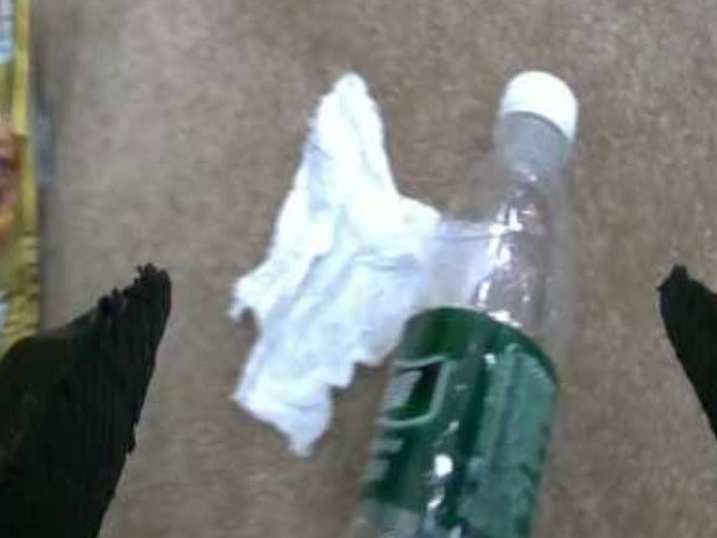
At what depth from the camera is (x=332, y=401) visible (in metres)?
0.25

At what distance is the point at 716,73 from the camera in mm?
267

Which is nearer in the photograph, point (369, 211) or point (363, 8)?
point (369, 211)

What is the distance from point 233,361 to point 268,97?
104mm

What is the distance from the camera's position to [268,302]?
10.37 inches

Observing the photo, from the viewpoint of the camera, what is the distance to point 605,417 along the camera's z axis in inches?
9.09

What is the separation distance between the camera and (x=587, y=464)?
0.23 metres

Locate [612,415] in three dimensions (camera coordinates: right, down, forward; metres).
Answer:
(0.099, 0.042, 0.231)

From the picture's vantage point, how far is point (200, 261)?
0.28 m

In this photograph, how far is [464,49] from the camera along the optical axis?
295 millimetres

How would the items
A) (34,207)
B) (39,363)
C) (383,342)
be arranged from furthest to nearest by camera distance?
(34,207), (383,342), (39,363)

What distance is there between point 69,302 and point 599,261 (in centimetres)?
24.3

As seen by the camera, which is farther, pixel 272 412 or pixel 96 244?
pixel 96 244

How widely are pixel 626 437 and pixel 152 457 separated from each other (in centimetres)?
19.4

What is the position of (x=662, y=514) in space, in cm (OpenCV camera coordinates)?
(11.2, 6.8, 21.7)

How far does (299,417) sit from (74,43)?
8.52 inches

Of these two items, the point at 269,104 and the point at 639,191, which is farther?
the point at 269,104

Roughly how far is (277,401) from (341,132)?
93 mm

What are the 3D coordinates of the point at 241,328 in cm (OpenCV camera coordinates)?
(-5.2, 2.0, 27.0)

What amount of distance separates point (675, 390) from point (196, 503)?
0.637ft

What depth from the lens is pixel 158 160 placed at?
1.011ft

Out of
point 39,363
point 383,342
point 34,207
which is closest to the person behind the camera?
point 39,363

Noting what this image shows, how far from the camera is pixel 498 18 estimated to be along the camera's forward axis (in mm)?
297
